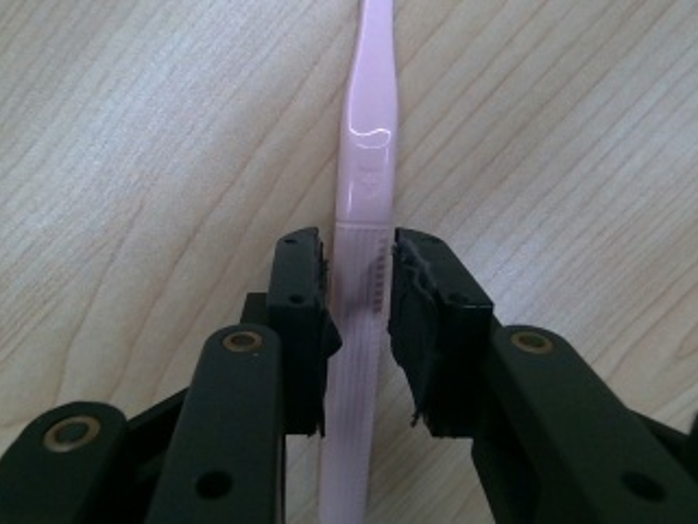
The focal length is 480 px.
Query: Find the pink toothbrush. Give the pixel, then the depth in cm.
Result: x=367, y=143, 10.5cm
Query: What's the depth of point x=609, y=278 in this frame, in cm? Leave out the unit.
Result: 12.5
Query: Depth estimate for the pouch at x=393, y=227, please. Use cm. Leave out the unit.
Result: not in view
